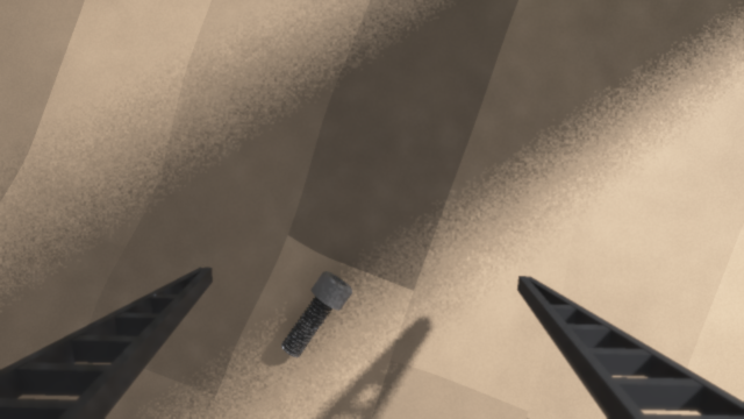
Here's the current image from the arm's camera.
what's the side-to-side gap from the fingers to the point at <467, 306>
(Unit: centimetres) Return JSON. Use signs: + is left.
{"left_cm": -4}
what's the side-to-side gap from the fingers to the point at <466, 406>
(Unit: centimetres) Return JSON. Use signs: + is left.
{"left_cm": -4}
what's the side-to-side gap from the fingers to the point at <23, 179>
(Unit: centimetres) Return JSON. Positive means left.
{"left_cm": 12}
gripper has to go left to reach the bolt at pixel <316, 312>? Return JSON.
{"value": true}
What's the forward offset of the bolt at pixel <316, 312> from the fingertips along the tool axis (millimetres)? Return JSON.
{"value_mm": 15}
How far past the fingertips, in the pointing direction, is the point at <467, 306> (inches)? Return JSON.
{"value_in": 1}
